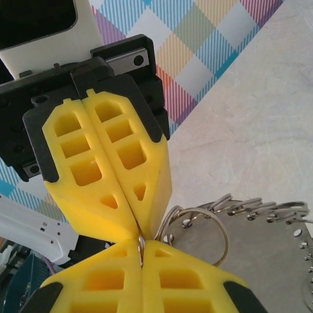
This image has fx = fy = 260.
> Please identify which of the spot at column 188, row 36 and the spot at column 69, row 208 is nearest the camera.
Looking at the spot at column 188, row 36 and the spot at column 69, row 208, what sits nearer the lens is the spot at column 69, row 208.
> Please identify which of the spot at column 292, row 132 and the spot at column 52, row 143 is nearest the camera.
Looking at the spot at column 292, row 132 and the spot at column 52, row 143, what sits nearer the lens is the spot at column 52, row 143.
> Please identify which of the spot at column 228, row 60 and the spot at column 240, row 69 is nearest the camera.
Looking at the spot at column 228, row 60 and the spot at column 240, row 69, what sits nearer the lens is the spot at column 240, row 69.
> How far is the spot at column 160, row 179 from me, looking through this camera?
Measured from the camera, the spot at column 160, row 179 is 0.097 m away.
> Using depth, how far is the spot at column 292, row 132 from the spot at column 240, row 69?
Measured in 3D, the distance from the spot at column 292, row 132 to the spot at column 240, row 69 is 0.277 m.
